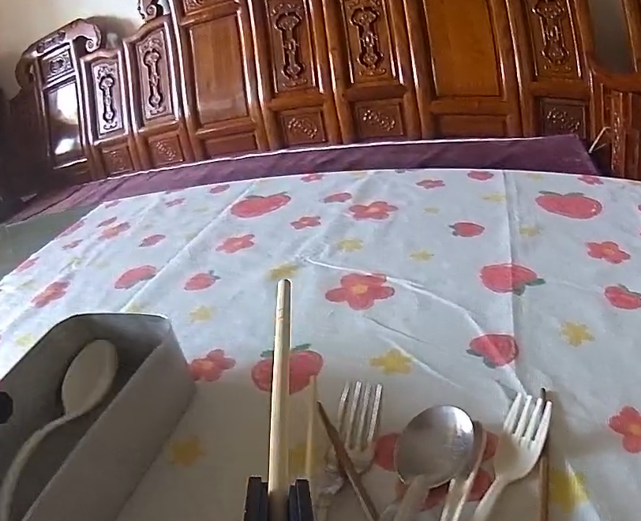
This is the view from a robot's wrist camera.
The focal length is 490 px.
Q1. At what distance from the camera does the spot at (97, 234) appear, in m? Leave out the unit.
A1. 0.696

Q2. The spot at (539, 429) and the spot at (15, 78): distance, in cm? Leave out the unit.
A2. 221.2

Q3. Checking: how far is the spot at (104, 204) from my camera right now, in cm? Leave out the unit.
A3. 84.5

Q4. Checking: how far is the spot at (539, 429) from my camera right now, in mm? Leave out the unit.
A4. 239

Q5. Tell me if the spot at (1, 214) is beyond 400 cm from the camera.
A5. No

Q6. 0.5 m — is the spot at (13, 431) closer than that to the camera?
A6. Yes

